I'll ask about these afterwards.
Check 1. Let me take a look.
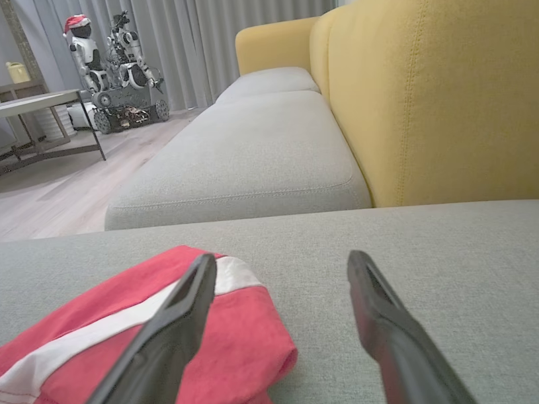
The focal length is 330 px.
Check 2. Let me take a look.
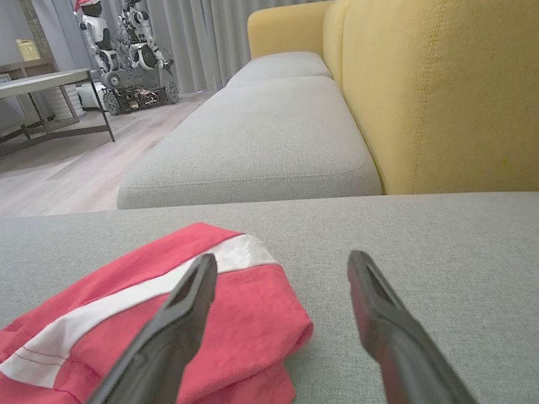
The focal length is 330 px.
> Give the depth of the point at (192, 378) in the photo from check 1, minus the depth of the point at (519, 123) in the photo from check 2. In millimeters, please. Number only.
-319
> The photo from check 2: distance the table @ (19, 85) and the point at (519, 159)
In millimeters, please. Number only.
2386
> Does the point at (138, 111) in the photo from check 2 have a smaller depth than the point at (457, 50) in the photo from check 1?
no
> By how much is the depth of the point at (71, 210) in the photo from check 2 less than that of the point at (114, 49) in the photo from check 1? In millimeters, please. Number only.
1886
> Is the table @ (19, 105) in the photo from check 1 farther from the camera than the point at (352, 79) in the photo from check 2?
yes
